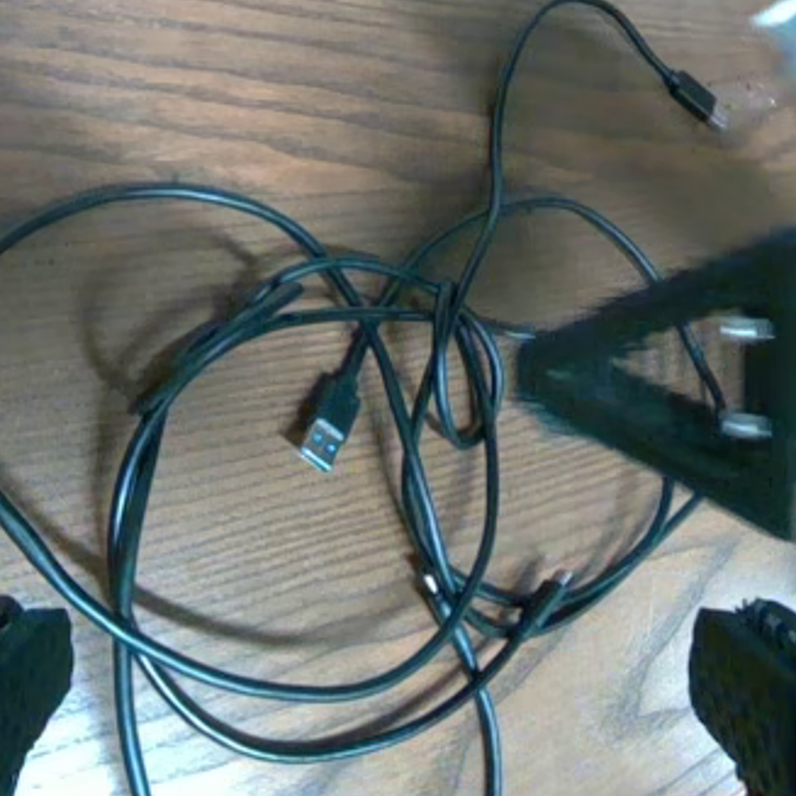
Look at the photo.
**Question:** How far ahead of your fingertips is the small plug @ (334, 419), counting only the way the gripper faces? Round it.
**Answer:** Roughly 16 cm.

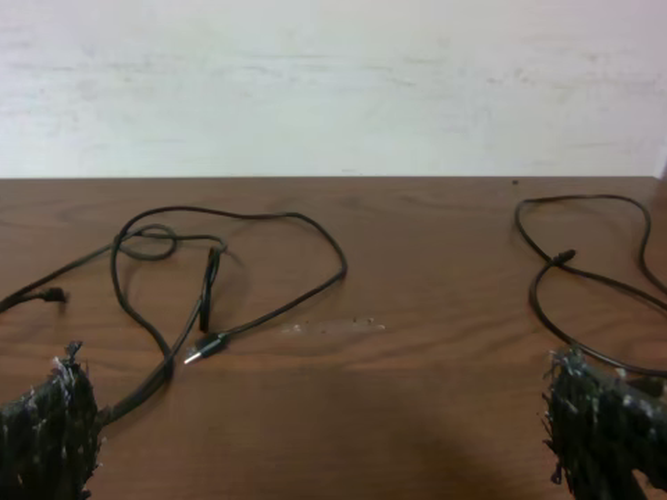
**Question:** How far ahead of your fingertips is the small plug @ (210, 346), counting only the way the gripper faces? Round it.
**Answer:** Roughly 20 cm.

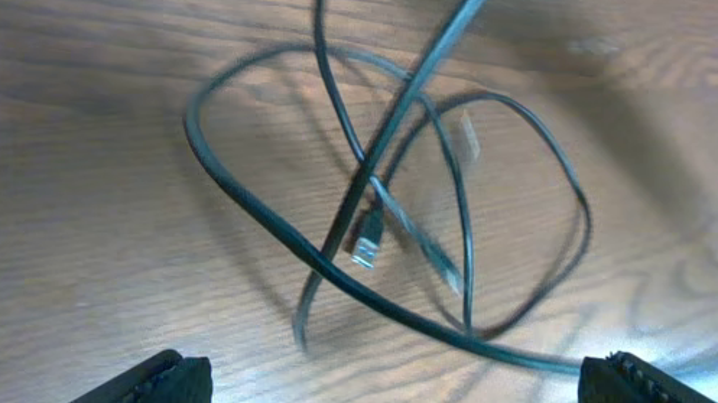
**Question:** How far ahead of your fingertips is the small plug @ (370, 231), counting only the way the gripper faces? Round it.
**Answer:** Roughly 18 cm.

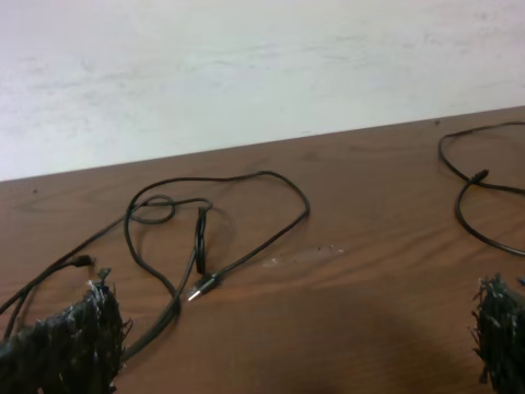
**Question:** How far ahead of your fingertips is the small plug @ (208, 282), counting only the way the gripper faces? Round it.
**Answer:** Roughly 20 cm.

